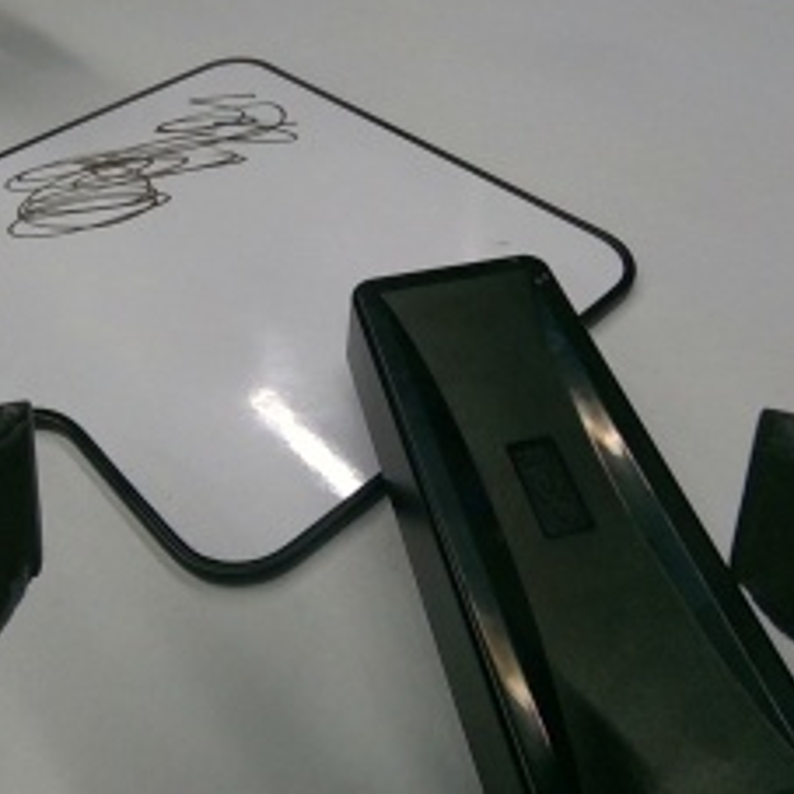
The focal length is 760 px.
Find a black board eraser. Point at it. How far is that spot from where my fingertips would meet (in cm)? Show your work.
Where the fingertips would meet: pixel (366, 418), depth ≈ 11.2 cm
Black board eraser: pixel (624, 690), depth ≈ 11.8 cm
Forward = object depth − fingertip depth = 11.8 − 11.2 = 0.6 cm
Right of the fingertips ≈ 4.1 cm
Down from the fingertips ≈ 4.3 cm
Straight-line distance = √(forward² + right² + down²) = √(0.6² + 4.1² + 4.3²) = 6.0 cm
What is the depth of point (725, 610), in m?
0.126
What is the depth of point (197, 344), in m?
0.213
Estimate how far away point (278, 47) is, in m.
0.341
